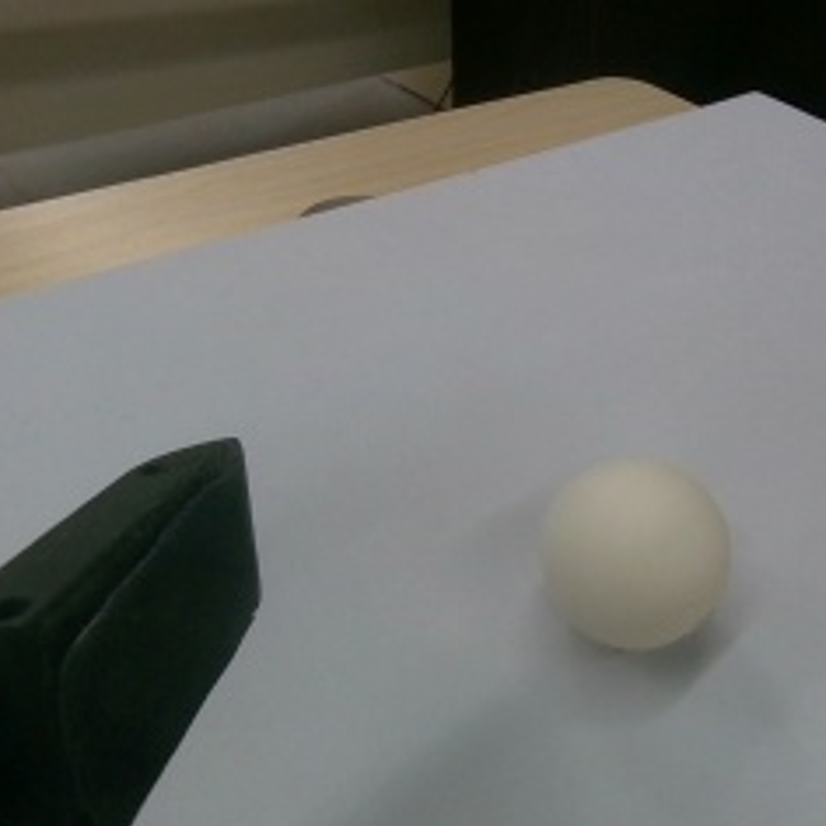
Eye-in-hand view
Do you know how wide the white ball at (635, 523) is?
0.037 meters
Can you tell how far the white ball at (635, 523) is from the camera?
0.145 meters
